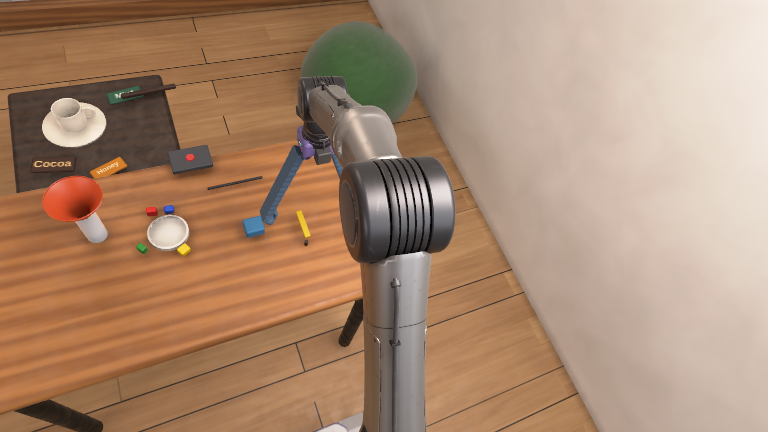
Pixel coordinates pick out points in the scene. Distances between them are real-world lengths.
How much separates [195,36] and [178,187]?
1.756 m

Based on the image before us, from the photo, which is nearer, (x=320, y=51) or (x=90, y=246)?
(x=90, y=246)

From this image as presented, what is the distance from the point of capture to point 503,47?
2.168 metres

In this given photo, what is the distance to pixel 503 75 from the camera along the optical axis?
2215 millimetres

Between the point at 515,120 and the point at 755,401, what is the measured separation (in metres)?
1.347

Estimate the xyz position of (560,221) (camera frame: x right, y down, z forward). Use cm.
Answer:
(76.0, 2.4, 210.1)

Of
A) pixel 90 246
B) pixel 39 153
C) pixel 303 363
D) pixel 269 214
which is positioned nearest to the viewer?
pixel 269 214

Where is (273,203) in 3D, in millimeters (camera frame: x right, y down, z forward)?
(-266, -30, 1175)

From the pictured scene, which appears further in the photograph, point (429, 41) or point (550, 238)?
point (429, 41)

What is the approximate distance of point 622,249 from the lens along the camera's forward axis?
1.826m

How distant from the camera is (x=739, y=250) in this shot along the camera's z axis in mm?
1426

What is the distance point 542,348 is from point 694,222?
1041mm

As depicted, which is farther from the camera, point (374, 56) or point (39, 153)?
point (374, 56)

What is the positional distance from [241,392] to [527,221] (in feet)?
4.839

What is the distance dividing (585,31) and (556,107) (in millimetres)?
314

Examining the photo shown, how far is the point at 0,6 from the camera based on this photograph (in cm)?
254.2

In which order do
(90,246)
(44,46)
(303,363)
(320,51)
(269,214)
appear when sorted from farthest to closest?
(44,46) > (320,51) > (303,363) > (90,246) > (269,214)

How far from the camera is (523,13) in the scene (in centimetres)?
200.3

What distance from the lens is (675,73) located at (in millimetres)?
1474

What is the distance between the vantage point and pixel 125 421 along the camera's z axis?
1.855 m

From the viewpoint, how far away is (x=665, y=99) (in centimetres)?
152.4

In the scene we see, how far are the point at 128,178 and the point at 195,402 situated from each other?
97.2 cm

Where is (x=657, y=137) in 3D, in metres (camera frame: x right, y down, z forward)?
(0.887, -0.254, 1.581)
